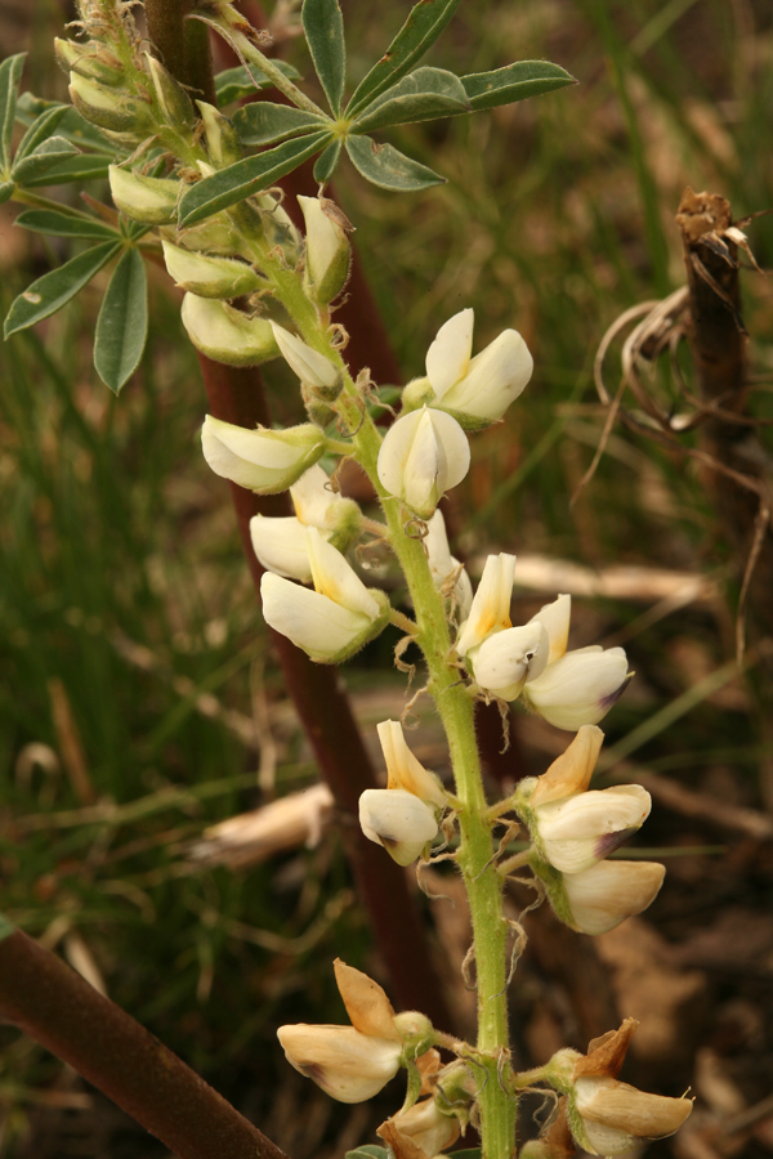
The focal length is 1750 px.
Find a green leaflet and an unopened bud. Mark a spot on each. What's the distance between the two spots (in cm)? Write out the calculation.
Green leaflet: pixel (246, 178), depth ≈ 21.5 cm
Unopened bud: pixel (260, 453), depth ≈ 22.2 cm
Gap in the image plane ≈ 3.3 cm
Depth gap = 22.2 − 21.5 = 0.7 cm
Straight-line distance = √(gap in the image plane² + depth gap²) = √(3.3² + 0.7²) = 3.4 cm
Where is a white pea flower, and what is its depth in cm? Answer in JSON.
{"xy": [325, 605], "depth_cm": 22.2}
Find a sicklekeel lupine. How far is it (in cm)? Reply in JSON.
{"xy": [354, 613], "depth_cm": 22.5}
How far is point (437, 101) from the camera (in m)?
0.216
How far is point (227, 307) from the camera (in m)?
0.226
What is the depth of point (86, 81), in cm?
22.1
